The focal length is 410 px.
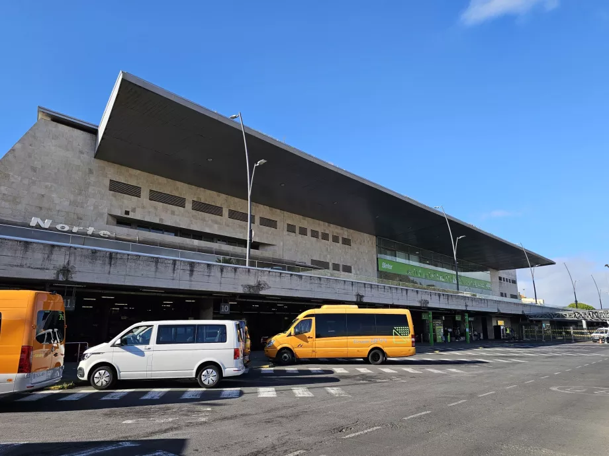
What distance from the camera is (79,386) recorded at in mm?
13188

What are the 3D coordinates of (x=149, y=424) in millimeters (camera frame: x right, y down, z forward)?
(-2935, 3740, 7848)

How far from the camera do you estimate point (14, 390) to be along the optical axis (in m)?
9.32

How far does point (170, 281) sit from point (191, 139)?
1154 centimetres

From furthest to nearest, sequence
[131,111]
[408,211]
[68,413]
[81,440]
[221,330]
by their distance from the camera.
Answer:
[408,211] > [131,111] > [221,330] > [68,413] > [81,440]

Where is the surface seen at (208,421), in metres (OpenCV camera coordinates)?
(-1.86, 3.79, 8.05)

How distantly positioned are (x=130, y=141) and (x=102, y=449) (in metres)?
25.8

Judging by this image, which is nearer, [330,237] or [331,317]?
[331,317]

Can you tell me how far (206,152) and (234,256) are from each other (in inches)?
354

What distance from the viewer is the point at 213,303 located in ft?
92.3

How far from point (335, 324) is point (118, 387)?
10578mm

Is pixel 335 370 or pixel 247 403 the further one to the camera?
pixel 335 370

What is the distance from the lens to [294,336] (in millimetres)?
20125

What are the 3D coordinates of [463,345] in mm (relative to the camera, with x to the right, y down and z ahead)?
(15892, 11729, 41250)

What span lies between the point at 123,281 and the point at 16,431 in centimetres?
1277

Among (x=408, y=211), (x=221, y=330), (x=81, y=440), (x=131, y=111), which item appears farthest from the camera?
(x=408, y=211)

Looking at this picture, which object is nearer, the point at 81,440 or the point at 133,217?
the point at 81,440

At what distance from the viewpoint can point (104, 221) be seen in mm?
30812

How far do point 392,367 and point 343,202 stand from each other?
77.1ft

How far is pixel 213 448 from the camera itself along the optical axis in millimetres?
6219

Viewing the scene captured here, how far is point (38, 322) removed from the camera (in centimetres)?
1016

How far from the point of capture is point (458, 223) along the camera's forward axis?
48.4m

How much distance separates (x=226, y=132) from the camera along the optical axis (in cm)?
2767
